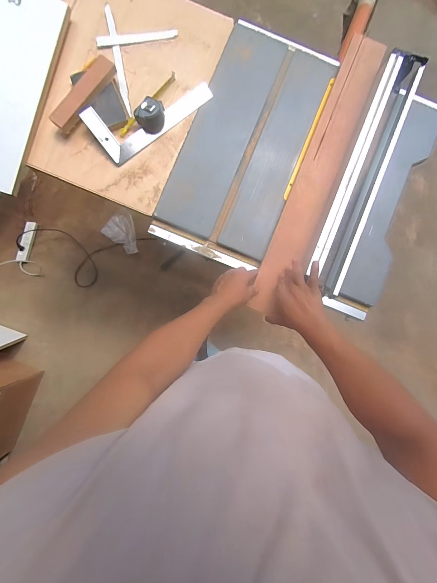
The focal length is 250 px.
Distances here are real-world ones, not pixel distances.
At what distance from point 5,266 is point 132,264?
65.3 cm

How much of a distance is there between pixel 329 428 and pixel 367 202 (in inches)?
20.72

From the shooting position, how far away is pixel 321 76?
0.659 m

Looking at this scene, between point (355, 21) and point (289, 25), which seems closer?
point (355, 21)

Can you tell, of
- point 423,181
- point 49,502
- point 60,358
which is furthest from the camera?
point 423,181

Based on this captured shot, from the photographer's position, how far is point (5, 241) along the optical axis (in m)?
1.480

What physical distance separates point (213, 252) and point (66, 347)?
1.143m

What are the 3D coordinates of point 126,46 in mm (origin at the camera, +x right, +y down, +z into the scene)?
(-238, -632, 656)

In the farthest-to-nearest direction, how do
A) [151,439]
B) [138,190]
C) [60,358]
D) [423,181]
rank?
1. [423,181]
2. [60,358]
3. [138,190]
4. [151,439]

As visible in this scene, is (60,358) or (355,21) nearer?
(355,21)

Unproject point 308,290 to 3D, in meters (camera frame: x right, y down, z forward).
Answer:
(0.191, -0.001, 0.540)

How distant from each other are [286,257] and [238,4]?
203.8 centimetres

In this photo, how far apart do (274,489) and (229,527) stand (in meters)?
0.051

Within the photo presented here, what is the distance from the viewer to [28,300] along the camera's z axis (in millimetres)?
1378

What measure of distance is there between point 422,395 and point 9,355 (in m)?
2.293

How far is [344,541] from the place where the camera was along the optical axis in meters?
0.175

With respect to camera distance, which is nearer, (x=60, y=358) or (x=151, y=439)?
(x=151, y=439)

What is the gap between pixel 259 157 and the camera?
2.166ft

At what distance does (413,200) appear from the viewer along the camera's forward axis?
4.967ft

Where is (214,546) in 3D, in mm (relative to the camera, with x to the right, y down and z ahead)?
(-2, 151, 151)

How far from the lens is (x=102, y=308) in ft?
4.755

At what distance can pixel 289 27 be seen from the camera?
61.39 inches

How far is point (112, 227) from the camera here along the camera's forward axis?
1.498 metres
